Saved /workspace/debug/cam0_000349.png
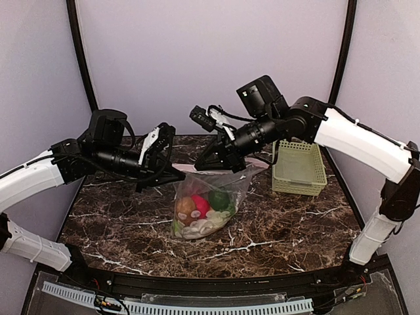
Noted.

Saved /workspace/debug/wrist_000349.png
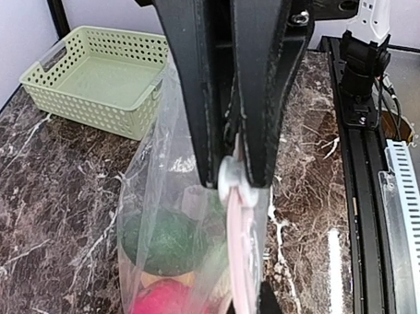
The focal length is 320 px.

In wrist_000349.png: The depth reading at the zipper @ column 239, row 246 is 8.1 cm.
